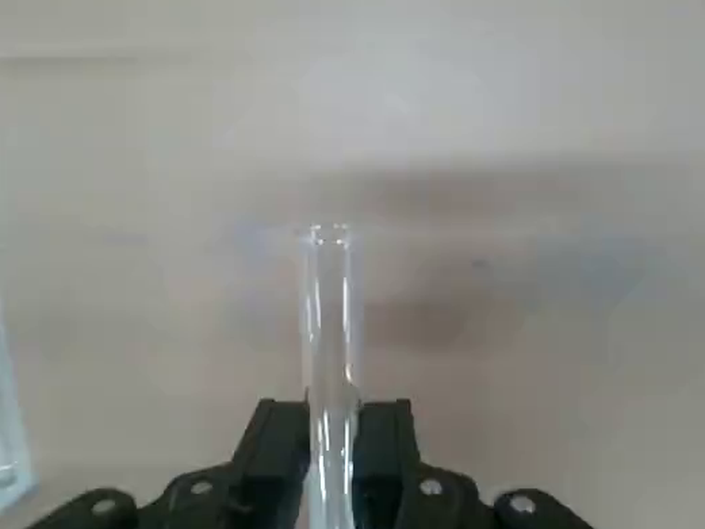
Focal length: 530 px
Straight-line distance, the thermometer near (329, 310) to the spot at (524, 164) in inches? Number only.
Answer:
6.0
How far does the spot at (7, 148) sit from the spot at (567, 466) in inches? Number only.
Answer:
17.2
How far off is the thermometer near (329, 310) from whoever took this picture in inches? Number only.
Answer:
13.7
